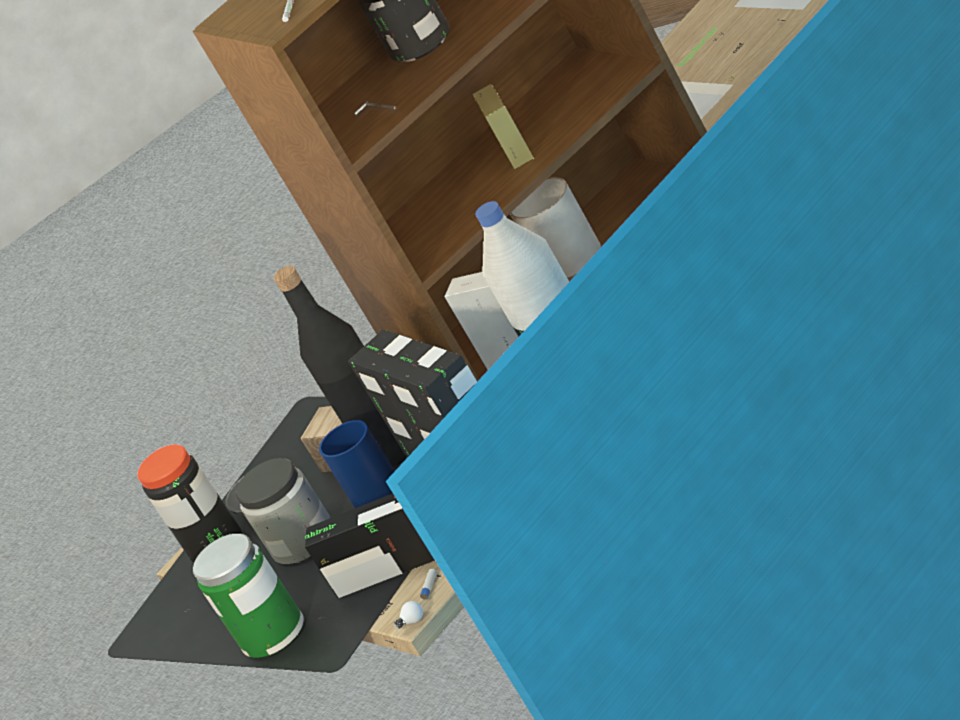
Operator: distance from camera to the point at (647,8)?
Robot: Around 17.2 feet.
Operator: I want to know how far the box located at (366,546) is from the camera.
Robot: Roughly 13.2 feet.
Operator: What's the depth of the jar located at (185,499) in this frame?
Robot: 13.8 feet, roughly.
